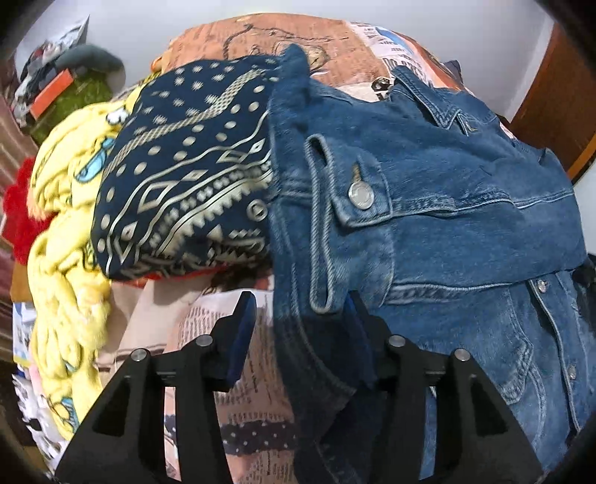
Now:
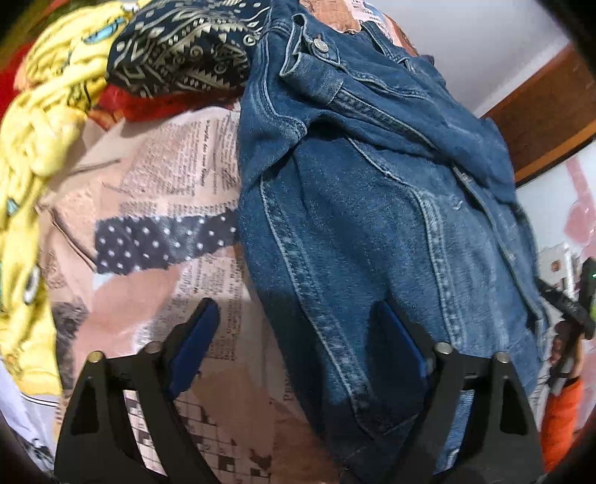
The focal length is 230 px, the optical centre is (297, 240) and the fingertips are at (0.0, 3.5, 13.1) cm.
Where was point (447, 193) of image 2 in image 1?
[519, 343]
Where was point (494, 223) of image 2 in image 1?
[561, 342]
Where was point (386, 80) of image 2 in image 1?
[452, 189]
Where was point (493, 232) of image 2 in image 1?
[559, 357]
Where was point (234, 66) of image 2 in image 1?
[251, 252]
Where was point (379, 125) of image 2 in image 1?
[448, 302]
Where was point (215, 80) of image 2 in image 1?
[235, 257]
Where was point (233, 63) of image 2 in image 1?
[247, 250]
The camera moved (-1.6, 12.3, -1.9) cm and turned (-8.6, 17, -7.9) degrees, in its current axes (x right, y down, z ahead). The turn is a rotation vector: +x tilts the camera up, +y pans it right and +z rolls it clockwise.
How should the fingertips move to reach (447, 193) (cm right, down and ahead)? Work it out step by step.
Same point in image 1: (519, 343)
Lens distortion: too large to triangulate
Depth ≈ 16.8 cm
Right of the camera ≈ 13.2 cm
Down from the camera ≈ -4.2 cm
From the fingertips = (right, down, depth) − fingertips = (13.2, -4.2, 16.8) − (0.0, 3.5, 13.1) = (13.2, -7.7, 3.7) cm
Between the fingers? no
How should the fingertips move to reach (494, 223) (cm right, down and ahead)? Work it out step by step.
Same point in image 1: (561, 342)
Lens distortion: too large to triangulate
Depth ≈ 17.9 cm
Right of the camera ≈ 21.1 cm
Down from the camera ≈ -1.9 cm
From the fingertips = (right, down, depth) − fingertips = (21.1, -1.9, 17.9) − (0.0, 3.5, 13.1) = (21.1, -5.4, 4.8) cm
Between the fingers? no
